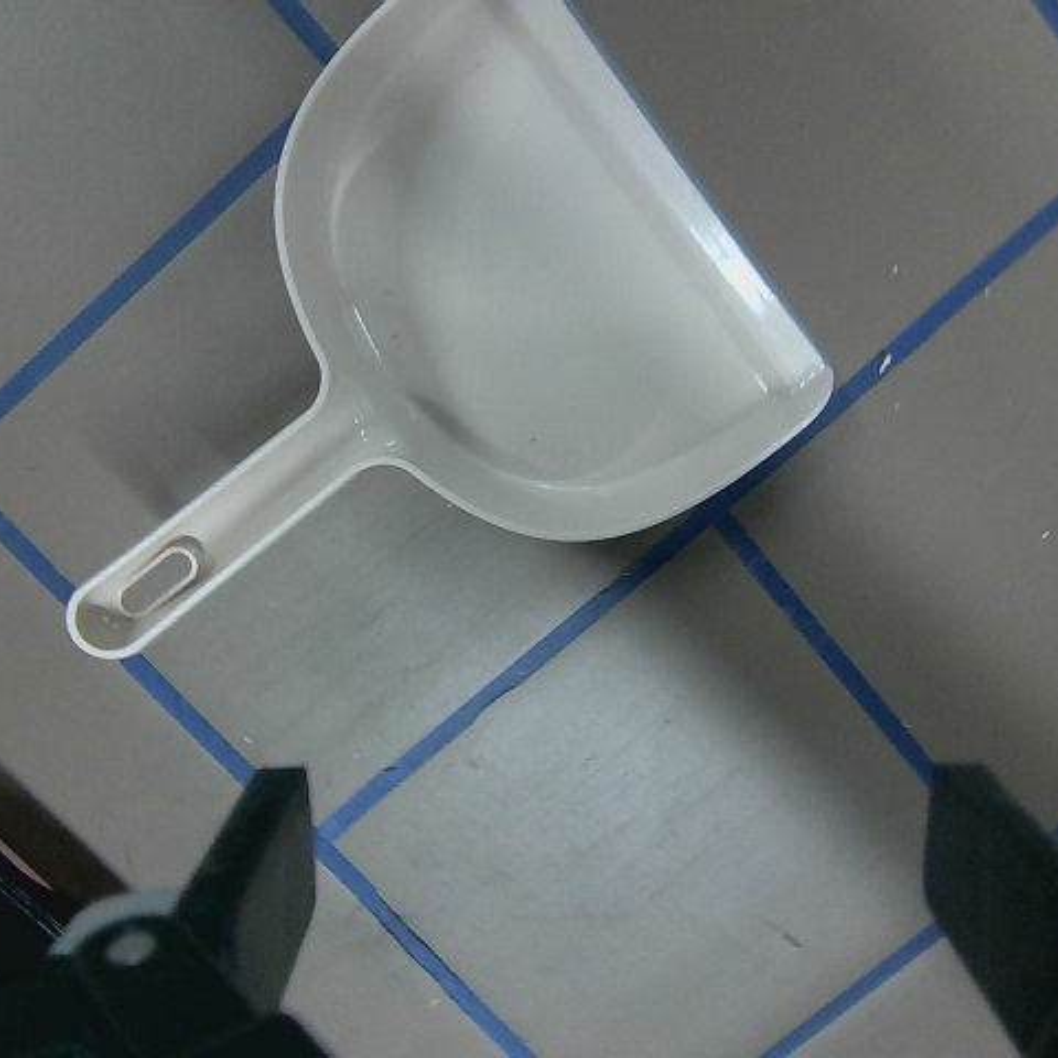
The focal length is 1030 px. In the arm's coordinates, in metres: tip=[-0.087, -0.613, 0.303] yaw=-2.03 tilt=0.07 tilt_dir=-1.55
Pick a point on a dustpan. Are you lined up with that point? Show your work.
Dustpan: at (545, 336)
Where the gripper would land: (550, 502)
Error right in the image ≈ -0.001 m
Error up in the image ≈ 0.070 m
Image right, in the arm's axes = (cos(yaw), sin(yaw)) = (cos(-2.03), sin(-2.03)) = (-0.443, -0.896)
Image up, in the arm's axes = (-sin(yaw), cos(yaw)) = (0.896, -0.443)
Move = error right · image right + error up · image up = -0.001 · (-0.443, -0.896) + 0.070 · (0.896, -0.443) = (0.063, -0.030) m
Goal = tip + move = (-0.087, -0.613) + (0.063, -0.030) = (-0.024, -0.643) m
Length of the move = √(0.063² + (-0.030)²) = 0.070 m
Lined up (within 0.02 m)? 0.070 ≥ 0.02, so no
